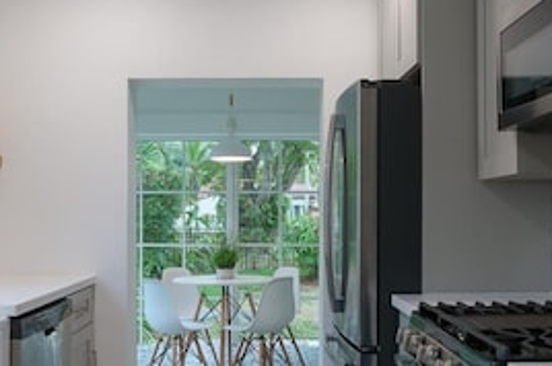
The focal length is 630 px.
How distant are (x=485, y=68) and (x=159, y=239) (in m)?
4.27

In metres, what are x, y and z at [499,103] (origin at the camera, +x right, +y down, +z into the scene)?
(0.74, -0.26, 2.11)

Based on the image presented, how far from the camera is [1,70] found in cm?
334

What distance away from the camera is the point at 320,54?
11.0ft

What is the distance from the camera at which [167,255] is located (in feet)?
19.8

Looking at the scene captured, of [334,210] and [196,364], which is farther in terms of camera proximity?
[196,364]

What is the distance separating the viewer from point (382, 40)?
10.5 feet

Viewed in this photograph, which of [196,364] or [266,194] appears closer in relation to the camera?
[196,364]

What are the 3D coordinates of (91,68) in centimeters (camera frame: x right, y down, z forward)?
(-97, -60, 335)

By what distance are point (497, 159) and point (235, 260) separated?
2.63 m

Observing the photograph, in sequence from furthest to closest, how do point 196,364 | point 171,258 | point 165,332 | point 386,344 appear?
point 171,258 → point 196,364 → point 165,332 → point 386,344

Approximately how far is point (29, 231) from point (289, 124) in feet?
10.3

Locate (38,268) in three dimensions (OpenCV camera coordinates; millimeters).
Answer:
(-1247, 454, 3287)

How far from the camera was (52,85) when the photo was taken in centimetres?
334

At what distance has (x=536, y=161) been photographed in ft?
6.76

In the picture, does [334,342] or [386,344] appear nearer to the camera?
[386,344]

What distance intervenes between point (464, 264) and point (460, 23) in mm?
935

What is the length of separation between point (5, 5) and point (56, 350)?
1874mm

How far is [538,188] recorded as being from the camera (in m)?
2.47

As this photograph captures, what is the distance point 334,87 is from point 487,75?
1.10 metres

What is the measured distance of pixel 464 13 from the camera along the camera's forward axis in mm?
2469

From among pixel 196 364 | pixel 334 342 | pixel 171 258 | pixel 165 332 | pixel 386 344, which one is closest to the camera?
pixel 386 344

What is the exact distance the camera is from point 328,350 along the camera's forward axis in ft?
10.0
